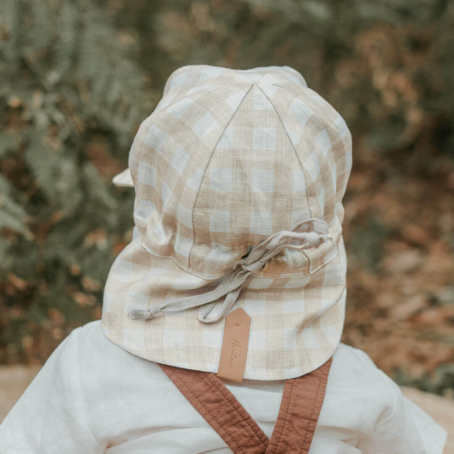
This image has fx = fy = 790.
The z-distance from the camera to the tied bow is 56.6 cm.
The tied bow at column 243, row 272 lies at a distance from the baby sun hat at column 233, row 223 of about 4.3 cm.
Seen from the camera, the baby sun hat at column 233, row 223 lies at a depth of 54.2 cm.
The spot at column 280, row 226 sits 54.8 cm from the camera.
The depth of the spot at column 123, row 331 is 57.9 cm.
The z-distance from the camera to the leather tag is 56.9 cm.
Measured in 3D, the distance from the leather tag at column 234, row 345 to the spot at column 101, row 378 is 10.0 cm.
